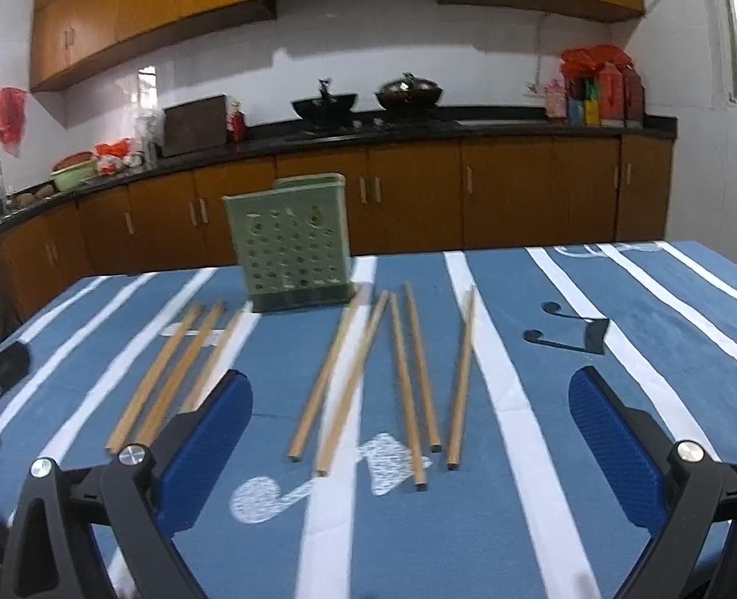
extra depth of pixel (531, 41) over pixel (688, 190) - 0.3 metres
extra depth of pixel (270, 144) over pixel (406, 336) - 1.1 metres
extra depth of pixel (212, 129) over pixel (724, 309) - 1.5 metres
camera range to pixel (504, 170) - 1.5 metres
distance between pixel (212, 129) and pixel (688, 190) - 2.5 metres
